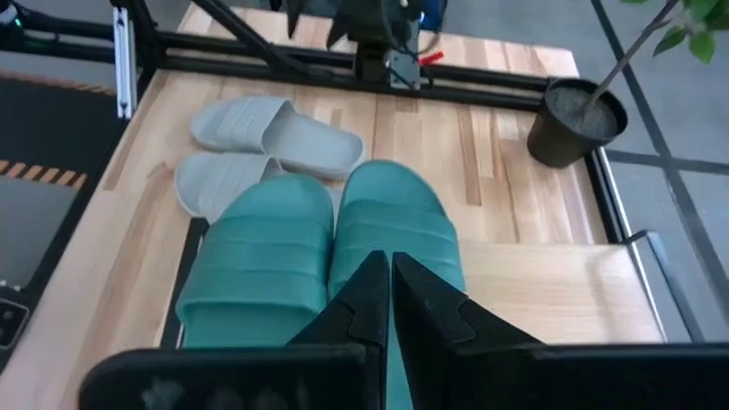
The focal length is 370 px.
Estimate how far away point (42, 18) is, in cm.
61.4
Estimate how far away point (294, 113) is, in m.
0.550
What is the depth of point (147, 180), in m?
0.512
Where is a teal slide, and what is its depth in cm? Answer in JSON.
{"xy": [252, 300], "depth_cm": 24.6}
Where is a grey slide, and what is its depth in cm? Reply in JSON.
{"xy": [248, 124], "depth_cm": 50.2}
